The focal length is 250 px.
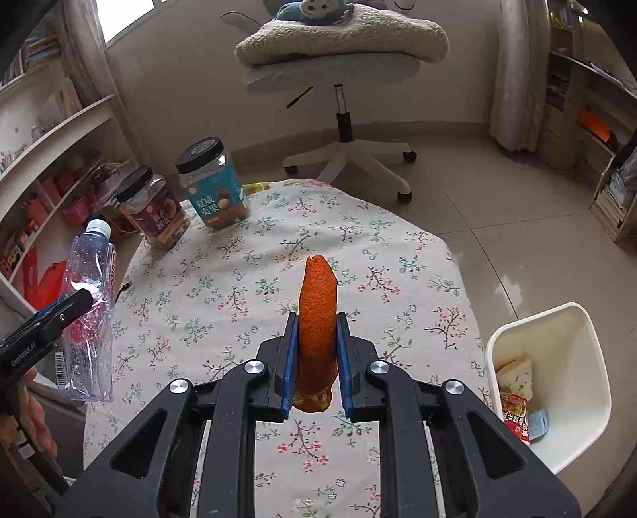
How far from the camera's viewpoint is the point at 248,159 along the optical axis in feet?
4.075

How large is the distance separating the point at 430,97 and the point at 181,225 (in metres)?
1.305

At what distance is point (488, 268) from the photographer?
0.581 meters

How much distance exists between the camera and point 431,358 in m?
0.236

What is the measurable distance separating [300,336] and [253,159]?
133.3 cm

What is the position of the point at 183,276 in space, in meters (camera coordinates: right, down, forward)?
(-0.240, 0.028, 0.392)

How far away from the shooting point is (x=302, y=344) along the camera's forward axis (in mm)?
106

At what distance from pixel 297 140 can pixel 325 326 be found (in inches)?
50.47

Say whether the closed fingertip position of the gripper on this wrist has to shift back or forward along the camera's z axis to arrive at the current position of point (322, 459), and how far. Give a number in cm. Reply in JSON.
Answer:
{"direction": "forward", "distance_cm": 5.8}

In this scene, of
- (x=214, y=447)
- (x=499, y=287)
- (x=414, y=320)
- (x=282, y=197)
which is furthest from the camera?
(x=499, y=287)

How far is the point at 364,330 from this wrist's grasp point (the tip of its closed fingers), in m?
0.163

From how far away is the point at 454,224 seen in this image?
710 mm

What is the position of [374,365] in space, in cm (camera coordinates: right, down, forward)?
(1.9, 3.6, 7.7)

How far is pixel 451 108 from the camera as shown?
1.024 meters

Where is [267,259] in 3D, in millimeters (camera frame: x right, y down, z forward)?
(-79, -2, 375)

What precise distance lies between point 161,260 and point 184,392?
462 mm

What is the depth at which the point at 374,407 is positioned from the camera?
64mm

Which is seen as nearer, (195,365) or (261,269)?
(195,365)

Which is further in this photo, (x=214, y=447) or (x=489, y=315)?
(x=489, y=315)

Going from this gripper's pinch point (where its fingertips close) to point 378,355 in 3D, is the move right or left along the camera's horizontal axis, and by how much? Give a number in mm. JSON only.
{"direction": "right", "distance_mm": 66}

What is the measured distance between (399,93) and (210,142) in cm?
108.3

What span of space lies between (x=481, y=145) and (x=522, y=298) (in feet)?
3.180

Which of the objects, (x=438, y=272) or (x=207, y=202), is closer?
(x=438, y=272)

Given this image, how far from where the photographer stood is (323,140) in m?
1.201

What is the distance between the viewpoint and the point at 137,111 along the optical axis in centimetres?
87.3

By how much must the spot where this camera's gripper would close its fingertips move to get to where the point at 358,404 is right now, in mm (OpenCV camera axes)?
(11, 7, -65)

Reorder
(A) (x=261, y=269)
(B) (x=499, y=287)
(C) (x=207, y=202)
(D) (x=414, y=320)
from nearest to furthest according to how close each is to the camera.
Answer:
(D) (x=414, y=320) → (A) (x=261, y=269) → (C) (x=207, y=202) → (B) (x=499, y=287)
